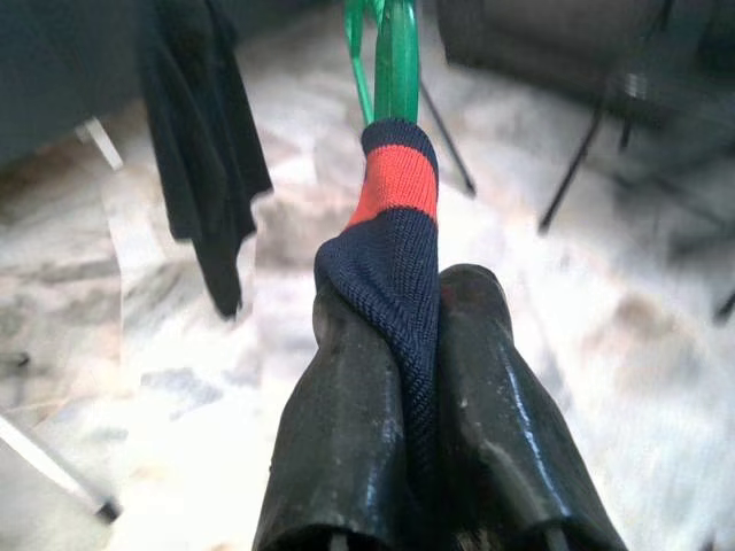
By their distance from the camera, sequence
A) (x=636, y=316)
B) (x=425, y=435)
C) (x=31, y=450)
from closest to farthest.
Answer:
(x=425, y=435) < (x=31, y=450) < (x=636, y=316)

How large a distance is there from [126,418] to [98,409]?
0.234 feet

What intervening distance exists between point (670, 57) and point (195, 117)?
0.88 metres

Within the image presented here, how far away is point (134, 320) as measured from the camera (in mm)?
1061

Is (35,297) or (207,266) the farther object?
(35,297)

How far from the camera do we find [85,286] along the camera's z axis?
1143mm

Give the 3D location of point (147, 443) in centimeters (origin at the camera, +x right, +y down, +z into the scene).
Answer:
(-41.8, 31.5, 87.8)

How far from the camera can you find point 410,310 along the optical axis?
0.229 ft

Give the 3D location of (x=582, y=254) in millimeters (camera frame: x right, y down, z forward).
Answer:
(516, -61, 1075)

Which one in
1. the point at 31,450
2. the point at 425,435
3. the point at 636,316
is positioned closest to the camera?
the point at 425,435

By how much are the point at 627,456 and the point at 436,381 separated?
91.6 cm

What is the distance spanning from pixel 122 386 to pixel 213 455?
0.879 feet

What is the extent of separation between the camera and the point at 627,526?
0.74 m

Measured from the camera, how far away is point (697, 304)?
96.7 centimetres

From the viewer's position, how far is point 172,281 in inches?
44.22

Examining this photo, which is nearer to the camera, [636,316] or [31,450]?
[31,450]

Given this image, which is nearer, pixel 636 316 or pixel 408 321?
pixel 408 321

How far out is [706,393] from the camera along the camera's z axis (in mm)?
857

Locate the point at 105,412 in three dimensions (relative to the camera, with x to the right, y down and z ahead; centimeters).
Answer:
(-52.6, 26.9, 92.5)

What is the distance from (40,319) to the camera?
1.09m

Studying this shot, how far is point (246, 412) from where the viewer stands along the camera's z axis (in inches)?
35.45

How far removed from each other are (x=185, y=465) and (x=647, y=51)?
119.5 cm

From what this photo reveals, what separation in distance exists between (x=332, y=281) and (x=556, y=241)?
1.14 metres
